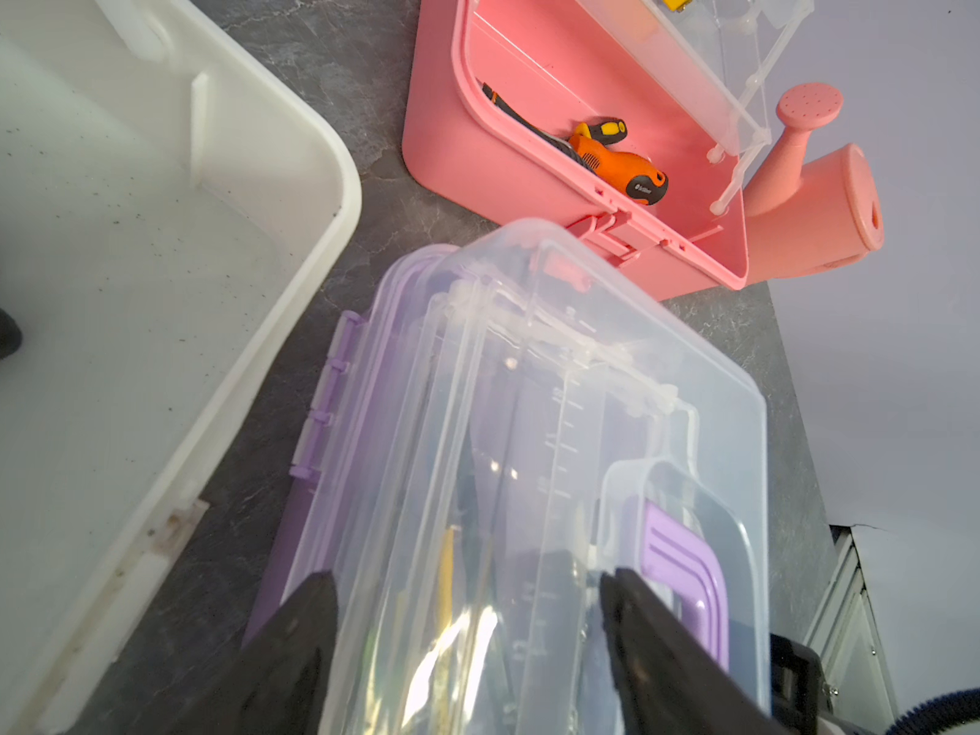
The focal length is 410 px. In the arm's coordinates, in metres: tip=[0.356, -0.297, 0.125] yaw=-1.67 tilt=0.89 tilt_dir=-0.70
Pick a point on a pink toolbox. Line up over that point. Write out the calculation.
Pink toolbox: pixel (581, 59)
Going straight down, the gripper lands at: (322, 534)
Offset right in the image ≈ 0.158 m
Offset up in the image ≈ 0.303 m
Image right, in the arm's axes = (cos(yaw), sin(yaw)) = (cos(-1.67), sin(-1.67)) = (-0.099, -0.995)
Image up, in the arm's axes = (-sin(yaw), cos(yaw)) = (0.995, -0.099)
Move = offset right × image right + offset up × image up = 0.158 × (-0.099, -0.995) + 0.303 × (0.995, -0.099) = (0.286, -0.187) m
Goal = tip + move = (0.356, -0.297) + (0.286, -0.187) = (0.642, -0.484) m
Length of the move = √(0.286² + (-0.187)²) = 0.342 m
Lined up already (within 0.02 m)? 0.342 ≥ 0.02, so no
